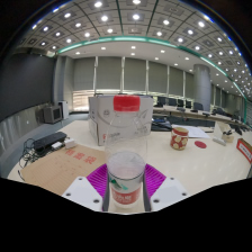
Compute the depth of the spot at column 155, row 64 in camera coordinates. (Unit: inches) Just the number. 180.8
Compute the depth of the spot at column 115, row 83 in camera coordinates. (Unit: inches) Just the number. 184.8
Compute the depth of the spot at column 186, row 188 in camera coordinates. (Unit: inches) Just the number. 7.9
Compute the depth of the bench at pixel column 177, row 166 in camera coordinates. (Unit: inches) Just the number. 12.0
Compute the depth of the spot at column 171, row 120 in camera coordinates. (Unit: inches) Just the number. 72.7
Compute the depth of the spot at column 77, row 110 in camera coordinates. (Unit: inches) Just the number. 185.8
